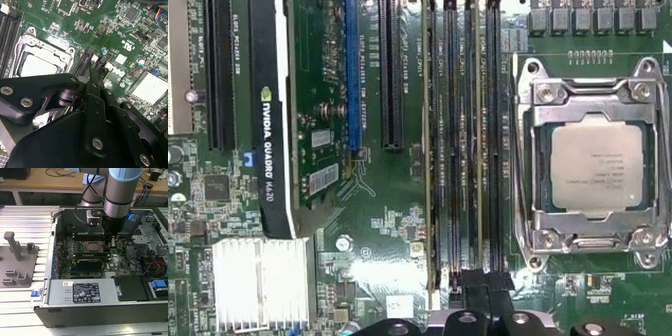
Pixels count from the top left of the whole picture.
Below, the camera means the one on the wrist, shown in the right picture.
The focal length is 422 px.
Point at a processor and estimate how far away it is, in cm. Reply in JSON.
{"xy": [595, 169], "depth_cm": 19.6}
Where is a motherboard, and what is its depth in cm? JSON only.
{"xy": [365, 240], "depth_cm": 20.4}
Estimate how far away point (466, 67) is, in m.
0.200
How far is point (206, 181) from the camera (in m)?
0.201
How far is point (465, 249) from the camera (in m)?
0.202
